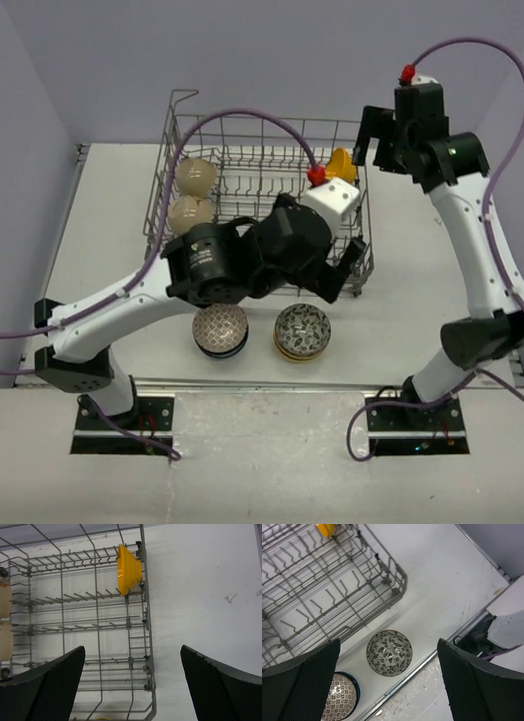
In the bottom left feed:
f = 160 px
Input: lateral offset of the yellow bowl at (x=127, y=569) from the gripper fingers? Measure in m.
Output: left by 0.013 metres
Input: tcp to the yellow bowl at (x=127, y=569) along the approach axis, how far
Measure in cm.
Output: roughly 23.3 centimetres
